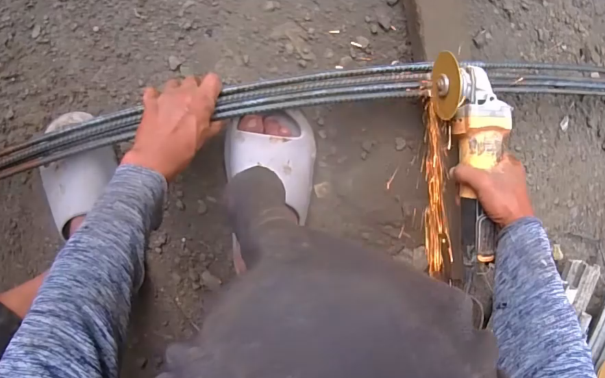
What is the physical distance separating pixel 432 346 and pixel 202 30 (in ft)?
1.80

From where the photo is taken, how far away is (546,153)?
0.68 meters

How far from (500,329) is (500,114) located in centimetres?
26.4

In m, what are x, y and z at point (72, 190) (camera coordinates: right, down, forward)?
(-0.306, -0.009, 0.501)

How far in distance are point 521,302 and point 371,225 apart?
268 millimetres

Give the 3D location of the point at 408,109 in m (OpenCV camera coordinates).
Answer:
(0.153, -0.120, 0.604)

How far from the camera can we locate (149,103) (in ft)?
1.50

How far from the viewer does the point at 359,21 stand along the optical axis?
0.57m

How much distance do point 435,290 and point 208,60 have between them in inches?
20.29

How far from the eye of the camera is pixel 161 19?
531mm

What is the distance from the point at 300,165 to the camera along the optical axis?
0.55 m

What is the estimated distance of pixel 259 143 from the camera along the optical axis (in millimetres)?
537

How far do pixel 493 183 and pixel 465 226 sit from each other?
82mm

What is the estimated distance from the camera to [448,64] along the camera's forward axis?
476 millimetres

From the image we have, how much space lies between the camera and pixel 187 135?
441 millimetres

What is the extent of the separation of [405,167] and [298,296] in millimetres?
523

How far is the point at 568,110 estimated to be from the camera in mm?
664

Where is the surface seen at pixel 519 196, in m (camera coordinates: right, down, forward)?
(0.260, 0.003, 0.462)

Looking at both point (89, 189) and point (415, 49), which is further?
point (415, 49)
